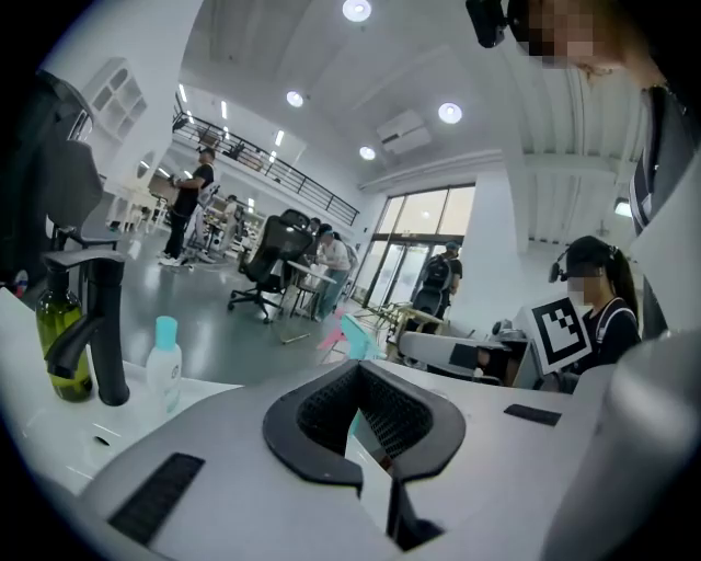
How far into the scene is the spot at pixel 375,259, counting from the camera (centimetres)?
553.2 centimetres or so.
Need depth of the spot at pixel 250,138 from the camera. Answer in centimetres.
Depth: 413.7 centimetres.
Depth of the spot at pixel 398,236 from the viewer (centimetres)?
Roughly 500.7 centimetres.
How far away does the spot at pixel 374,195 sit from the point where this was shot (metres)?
Estimated at 6.367 metres.
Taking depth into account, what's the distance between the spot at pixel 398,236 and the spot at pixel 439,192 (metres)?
Roughly 1.895 metres.
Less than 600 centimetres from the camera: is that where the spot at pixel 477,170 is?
Yes.
